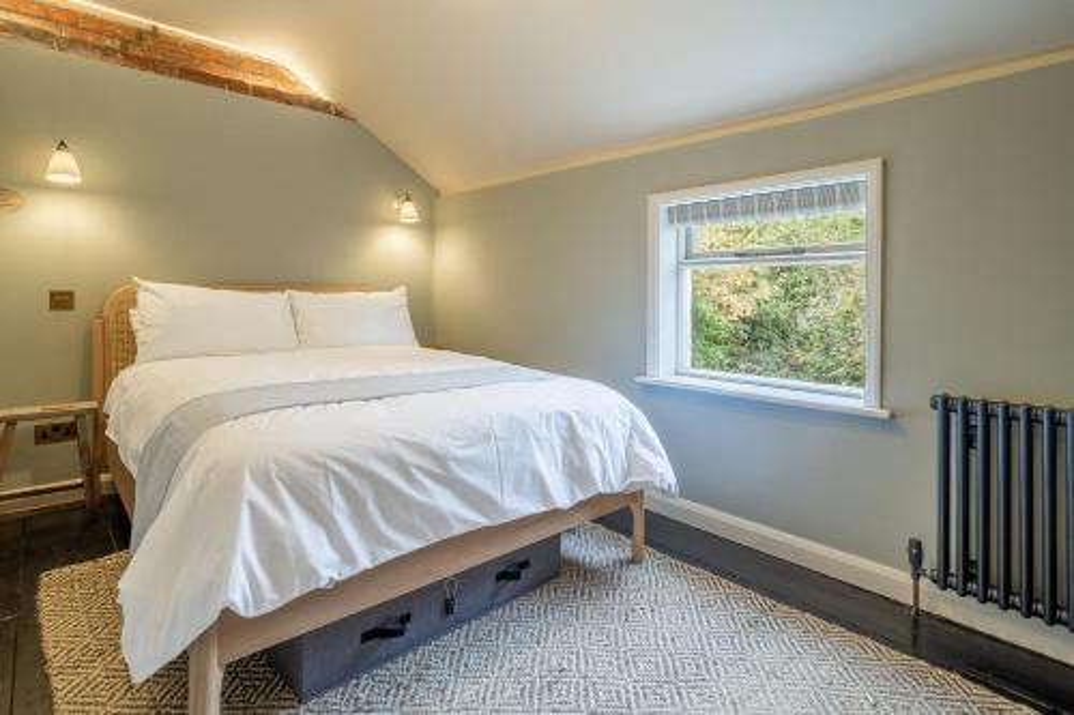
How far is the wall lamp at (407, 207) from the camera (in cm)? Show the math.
Edges: (408, 191), (408, 224)
Physical size ≈ 22.9 cm
Size in pixels = 224 - 191 = 33 px
Focal length ≈ 620 px
Distance from the camera = focal length * physical size / size in pixels = 620 * 22.9 / 33 = 430.2 cm
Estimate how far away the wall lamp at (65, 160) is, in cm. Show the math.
Edges: (63, 140), (63, 185)
Physical size ≈ 20.8 cm
Size in pixels = 185 - 140 = 45 px
Distance from the camera = focal length * physical size / size in pixels = 620 * 20.8 / 45 = 286.6 cm
